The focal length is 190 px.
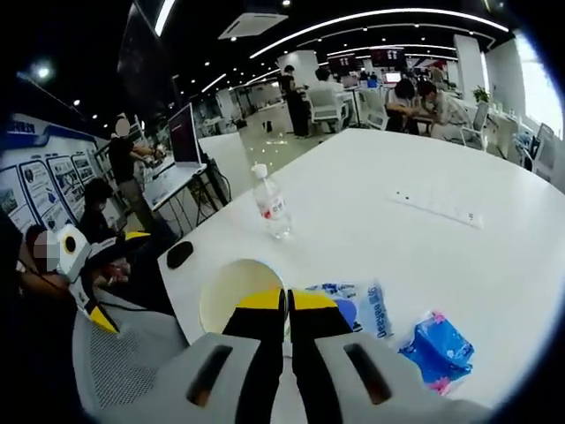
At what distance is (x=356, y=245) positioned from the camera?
0.369 m

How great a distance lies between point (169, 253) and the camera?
0.472 metres

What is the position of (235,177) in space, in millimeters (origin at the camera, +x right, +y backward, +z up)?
(-609, -2160, 360)

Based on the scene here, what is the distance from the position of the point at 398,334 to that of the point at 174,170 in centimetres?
100.1

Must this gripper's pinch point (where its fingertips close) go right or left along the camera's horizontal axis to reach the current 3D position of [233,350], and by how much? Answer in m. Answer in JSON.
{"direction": "left", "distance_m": 0.029}

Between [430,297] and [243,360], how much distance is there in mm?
331

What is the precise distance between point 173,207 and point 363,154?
5.569 ft

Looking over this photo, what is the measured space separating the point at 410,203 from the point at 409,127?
2.115 meters

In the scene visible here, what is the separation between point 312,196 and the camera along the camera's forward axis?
0.555m

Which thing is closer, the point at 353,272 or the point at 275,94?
the point at 353,272

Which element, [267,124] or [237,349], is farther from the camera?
[267,124]

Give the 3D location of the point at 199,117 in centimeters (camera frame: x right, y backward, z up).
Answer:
(-260.2, -467.4, 269.4)

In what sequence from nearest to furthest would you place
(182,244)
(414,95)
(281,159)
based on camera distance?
(182,244)
(414,95)
(281,159)

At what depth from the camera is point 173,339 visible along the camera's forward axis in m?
0.259

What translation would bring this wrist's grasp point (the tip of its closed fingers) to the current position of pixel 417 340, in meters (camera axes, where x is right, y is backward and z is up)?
(0.168, -0.030, -0.127)

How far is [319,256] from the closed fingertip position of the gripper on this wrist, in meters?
0.256

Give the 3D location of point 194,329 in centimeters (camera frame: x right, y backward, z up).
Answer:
(-18.5, -28.5, -24.7)

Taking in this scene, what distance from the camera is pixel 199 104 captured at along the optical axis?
14.819 ft

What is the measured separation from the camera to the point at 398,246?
32.8 centimetres

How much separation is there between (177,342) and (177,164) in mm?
804

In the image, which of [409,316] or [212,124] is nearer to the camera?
[409,316]

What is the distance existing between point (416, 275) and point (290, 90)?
375.0cm

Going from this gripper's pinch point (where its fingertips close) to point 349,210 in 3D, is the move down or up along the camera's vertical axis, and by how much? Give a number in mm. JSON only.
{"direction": "up", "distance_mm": 49}

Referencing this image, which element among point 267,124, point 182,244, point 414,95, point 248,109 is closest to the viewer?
point 182,244

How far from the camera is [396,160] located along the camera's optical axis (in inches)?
23.66

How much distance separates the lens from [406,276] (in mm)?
272

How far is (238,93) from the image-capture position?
4818mm
